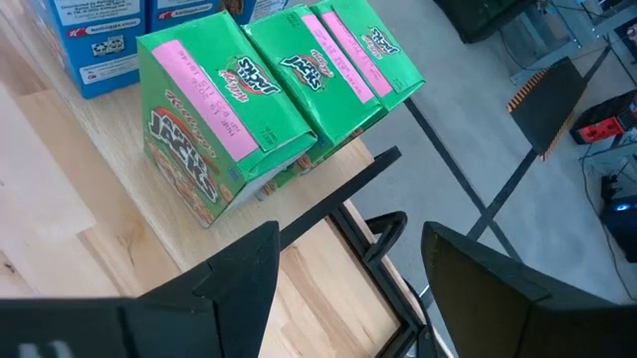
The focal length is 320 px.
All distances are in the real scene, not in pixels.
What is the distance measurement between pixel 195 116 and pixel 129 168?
123 millimetres

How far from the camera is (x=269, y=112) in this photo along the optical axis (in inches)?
5.37

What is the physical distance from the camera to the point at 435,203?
1771 mm

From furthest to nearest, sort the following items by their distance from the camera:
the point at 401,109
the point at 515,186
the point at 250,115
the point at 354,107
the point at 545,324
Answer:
the point at 515,186, the point at 401,109, the point at 354,107, the point at 250,115, the point at 545,324

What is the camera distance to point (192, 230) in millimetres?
228

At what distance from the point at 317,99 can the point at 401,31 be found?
2189mm

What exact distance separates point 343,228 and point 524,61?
114.00 inches

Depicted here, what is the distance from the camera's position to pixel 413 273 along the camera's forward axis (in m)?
1.573

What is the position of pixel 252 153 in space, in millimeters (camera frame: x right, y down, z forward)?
(-28, -11, 130)

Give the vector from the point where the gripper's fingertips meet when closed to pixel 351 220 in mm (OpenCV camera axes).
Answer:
(30, 35, 339)

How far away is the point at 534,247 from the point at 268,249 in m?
2.435

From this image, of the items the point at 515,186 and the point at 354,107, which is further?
the point at 515,186

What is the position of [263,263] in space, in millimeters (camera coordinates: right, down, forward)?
(-15, 21, 84)

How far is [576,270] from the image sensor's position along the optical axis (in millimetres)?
2190

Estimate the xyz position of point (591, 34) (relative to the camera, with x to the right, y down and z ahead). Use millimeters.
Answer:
(1784, -980, 2123)

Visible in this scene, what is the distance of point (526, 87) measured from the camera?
8.526ft

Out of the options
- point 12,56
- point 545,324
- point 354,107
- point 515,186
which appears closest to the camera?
point 545,324

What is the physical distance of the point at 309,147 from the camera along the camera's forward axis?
15.6cm

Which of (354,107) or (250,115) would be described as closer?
(250,115)

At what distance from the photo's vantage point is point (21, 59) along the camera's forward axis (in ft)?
1.101

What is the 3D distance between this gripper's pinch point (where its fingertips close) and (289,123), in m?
0.059

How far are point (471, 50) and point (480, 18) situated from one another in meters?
0.216

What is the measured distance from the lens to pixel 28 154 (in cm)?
31.6

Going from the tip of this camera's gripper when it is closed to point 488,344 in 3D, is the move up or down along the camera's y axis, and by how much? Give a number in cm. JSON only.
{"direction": "down", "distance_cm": 1.7}

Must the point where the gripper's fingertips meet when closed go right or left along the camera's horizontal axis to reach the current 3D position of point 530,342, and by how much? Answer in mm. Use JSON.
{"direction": "right", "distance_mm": 27}

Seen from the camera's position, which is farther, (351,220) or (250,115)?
(351,220)

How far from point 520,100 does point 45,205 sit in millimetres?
2896
